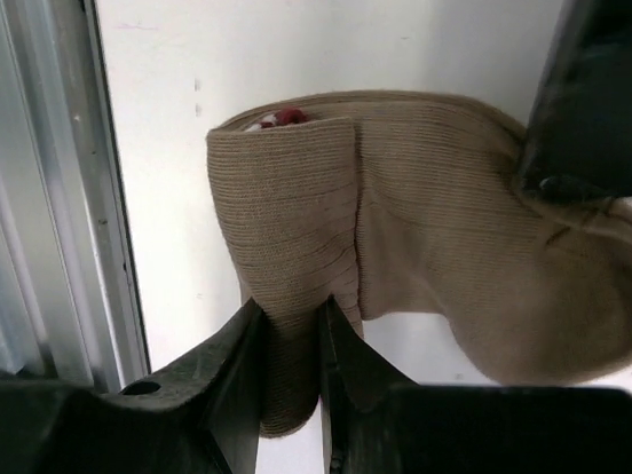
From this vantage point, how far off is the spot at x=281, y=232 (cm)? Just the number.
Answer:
12.3
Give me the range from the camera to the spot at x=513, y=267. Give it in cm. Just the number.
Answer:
12.9
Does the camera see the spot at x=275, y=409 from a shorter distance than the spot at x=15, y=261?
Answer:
Yes.
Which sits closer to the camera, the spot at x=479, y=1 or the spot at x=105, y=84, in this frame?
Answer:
spot at x=479, y=1
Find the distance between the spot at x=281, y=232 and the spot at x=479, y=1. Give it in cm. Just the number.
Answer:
8.0
